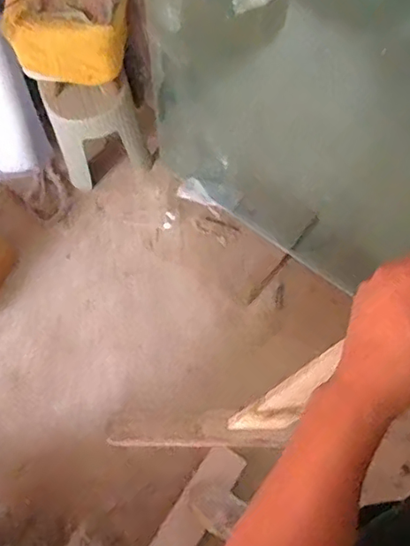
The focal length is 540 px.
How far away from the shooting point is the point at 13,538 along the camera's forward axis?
4.613 feet

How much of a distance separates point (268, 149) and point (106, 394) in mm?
1023

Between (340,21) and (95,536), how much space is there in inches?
78.09

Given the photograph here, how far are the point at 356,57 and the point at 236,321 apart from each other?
1.134m

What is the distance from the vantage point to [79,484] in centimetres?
148.4

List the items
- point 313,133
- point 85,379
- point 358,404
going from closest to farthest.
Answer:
point 358,404, point 85,379, point 313,133

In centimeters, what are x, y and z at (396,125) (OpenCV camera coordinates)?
(70.0, -53.6, 200.5)

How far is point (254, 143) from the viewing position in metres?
1.925

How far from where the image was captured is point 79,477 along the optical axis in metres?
1.492

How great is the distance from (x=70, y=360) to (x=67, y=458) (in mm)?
284

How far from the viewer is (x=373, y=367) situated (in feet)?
1.243

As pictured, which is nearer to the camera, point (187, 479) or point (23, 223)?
point (187, 479)

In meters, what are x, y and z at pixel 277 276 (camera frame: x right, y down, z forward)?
(0.223, 0.011, 1.679)

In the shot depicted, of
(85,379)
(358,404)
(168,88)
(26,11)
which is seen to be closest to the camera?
(358,404)

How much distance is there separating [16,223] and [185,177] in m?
0.566

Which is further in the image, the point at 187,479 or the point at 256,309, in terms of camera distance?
the point at 256,309

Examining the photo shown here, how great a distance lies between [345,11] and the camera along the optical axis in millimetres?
2130

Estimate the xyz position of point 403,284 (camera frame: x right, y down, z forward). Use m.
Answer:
(0.143, 0.008, 0.390)

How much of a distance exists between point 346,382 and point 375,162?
176.0cm

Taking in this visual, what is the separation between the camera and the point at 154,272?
1733 mm

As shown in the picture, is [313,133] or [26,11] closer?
[26,11]

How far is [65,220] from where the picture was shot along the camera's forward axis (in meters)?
1.800

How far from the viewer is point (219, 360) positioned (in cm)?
164.5
